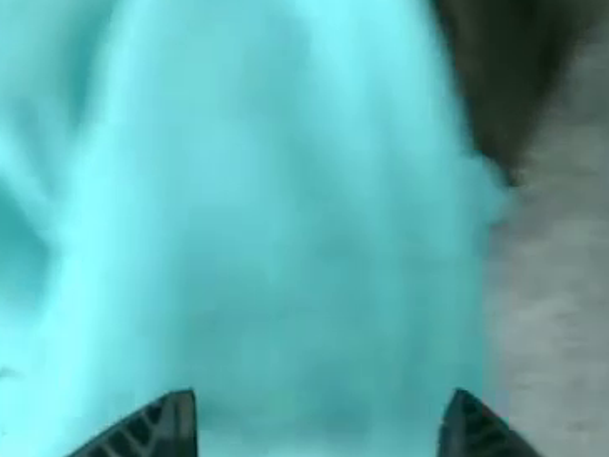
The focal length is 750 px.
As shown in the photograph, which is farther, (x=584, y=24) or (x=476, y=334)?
(x=584, y=24)

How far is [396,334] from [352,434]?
2.0 centimetres

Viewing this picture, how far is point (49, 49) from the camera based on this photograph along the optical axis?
13.0 centimetres

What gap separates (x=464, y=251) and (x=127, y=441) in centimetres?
6.7

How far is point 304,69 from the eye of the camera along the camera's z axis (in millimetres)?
143

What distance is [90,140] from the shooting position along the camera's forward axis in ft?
0.416

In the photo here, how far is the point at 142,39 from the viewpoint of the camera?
0.133 m

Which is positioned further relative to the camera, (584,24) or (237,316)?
(584,24)

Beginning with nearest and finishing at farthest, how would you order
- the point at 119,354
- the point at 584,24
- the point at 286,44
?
the point at 119,354, the point at 286,44, the point at 584,24

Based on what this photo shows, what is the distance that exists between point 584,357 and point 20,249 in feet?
0.619

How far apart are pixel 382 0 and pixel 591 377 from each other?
6.26 inches

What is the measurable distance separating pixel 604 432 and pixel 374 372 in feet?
0.488

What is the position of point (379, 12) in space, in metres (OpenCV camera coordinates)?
(0.014, -0.040, 0.144)

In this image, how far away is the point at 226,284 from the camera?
127mm

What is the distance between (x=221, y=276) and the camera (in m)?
0.127

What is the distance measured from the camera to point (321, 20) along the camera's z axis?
0.147m

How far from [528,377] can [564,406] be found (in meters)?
0.014

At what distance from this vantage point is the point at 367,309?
133 mm

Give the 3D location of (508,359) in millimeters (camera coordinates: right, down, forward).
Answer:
(67, 43, 252)

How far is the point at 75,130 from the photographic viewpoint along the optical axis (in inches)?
5.04

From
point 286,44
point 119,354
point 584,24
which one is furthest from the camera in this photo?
point 584,24

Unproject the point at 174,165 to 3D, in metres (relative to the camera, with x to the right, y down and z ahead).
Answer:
(-0.022, -0.011, 0.127)
